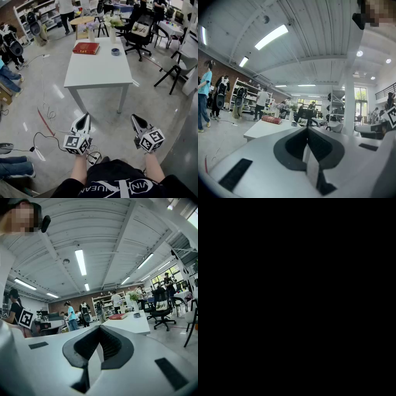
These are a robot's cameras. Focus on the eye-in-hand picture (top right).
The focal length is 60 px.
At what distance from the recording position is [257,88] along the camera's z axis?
3912mm

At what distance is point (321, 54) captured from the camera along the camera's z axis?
1599 millimetres

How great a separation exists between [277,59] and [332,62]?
234.7 cm

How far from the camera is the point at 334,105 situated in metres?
2.341

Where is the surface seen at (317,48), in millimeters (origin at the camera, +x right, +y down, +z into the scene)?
(592, -1634, 1446)

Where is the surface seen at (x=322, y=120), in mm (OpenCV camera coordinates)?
(1235, 1083, 2625)

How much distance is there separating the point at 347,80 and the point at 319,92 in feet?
10.975

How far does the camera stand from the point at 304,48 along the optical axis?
1.584 meters

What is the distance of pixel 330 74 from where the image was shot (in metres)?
2.535

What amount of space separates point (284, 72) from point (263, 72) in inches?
60.26

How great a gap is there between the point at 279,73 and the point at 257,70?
1.614m

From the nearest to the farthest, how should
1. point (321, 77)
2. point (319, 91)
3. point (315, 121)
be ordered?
point (315, 121) → point (321, 77) → point (319, 91)

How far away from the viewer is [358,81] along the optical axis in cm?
209.9

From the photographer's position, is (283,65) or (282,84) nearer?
(283,65)

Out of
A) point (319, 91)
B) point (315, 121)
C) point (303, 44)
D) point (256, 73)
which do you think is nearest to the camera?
point (303, 44)

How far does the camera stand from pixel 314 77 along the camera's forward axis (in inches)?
125.06

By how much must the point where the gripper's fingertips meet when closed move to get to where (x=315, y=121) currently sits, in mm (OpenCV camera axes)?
(782, 975, 2280)

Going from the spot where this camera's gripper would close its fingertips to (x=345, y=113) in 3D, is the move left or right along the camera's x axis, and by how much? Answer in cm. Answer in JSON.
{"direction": "right", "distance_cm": 136.6}

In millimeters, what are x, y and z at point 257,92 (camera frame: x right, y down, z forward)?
(-3050, -482, 4205)

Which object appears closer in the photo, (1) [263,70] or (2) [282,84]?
(1) [263,70]

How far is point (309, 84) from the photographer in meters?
3.478

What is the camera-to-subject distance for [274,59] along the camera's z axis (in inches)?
91.27

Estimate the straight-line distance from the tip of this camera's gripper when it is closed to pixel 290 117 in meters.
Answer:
0.987

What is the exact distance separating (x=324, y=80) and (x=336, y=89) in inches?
66.08

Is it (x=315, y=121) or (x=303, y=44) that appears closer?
(x=303, y=44)

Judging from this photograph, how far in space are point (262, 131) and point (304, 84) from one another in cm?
343.9

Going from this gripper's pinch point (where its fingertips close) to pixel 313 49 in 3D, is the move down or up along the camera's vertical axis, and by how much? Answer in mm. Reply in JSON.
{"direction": "up", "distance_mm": 1691}
